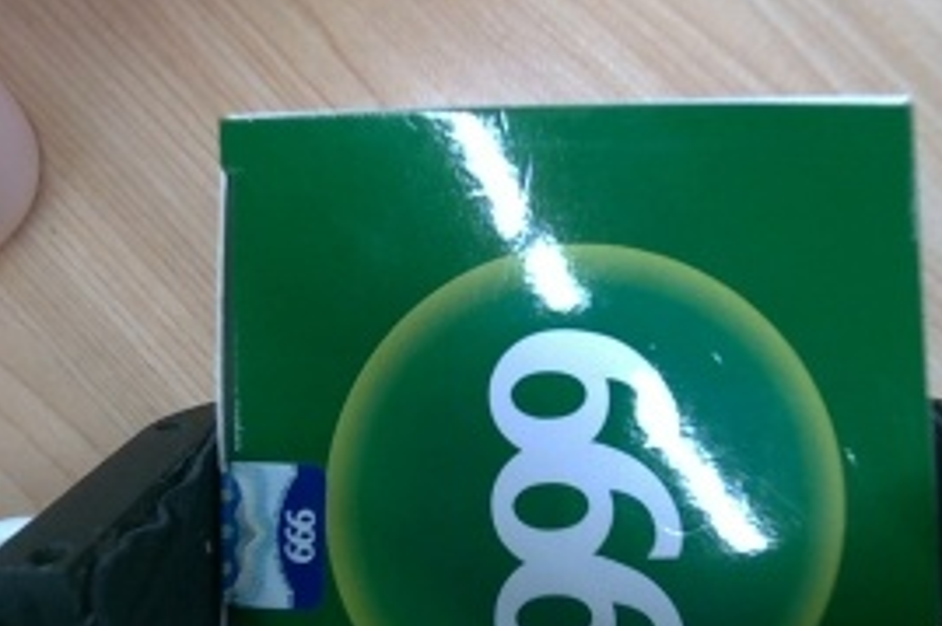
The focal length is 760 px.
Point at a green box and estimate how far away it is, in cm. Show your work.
Pixel: (579, 445)
Opposite edges: (230, 464), (930, 448)
Size in pixels = sqrt((930 - 230)^2 + (464 - 448)^2) = 700 px
Actual size: about 7.2 cm
Distance from the camera = focal length * actual size / size in pixels = 760 * 7.2 / 700 = 7.8 cm
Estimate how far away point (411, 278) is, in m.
0.079
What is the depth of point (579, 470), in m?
0.078
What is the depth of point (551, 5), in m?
0.159
